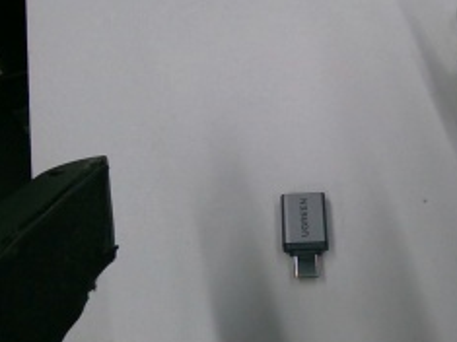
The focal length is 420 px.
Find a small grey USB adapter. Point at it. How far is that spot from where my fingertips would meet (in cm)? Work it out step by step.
Where the fingertips would meet: pixel (308, 162), depth ≈ 11.2 cm
Small grey USB adapter: pixel (302, 216), depth ≈ 13.5 cm
Ahead = object depth - fingertip depth = 13.5 - 11.2 = 2.3 cm
Right of the fingertips ≈ 0.0 cm
Down from the fingertips ≈ 1.9 cm
Straight-line distance = sqrt(ahead^2 + right^2 + down^2) = sqrt(2.3^2 + 0.0^2 + 1.9^2) = 3.0 cm
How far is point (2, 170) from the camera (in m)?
0.169
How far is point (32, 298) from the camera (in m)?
0.062
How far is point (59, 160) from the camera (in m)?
0.155
